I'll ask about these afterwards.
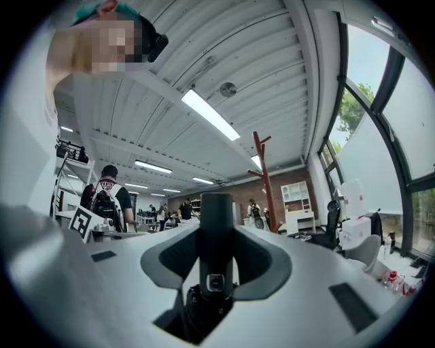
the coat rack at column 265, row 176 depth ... 53cm
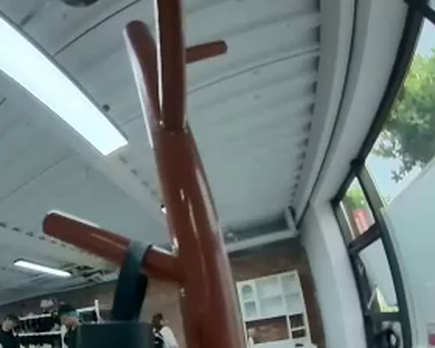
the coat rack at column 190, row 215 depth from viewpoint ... 13cm
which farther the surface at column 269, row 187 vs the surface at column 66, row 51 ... the surface at column 269, row 187
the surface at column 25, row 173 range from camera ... 178cm
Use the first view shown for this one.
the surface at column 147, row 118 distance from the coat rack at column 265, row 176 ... 230cm
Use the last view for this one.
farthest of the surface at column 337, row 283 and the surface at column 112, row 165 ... the surface at column 337, row 283
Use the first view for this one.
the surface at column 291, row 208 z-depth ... 356cm
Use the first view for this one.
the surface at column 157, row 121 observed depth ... 177cm
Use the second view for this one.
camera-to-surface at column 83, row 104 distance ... 117cm
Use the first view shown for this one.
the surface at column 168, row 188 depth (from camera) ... 546cm
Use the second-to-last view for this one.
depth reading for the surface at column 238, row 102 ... 154cm
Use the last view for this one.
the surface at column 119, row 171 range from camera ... 207cm
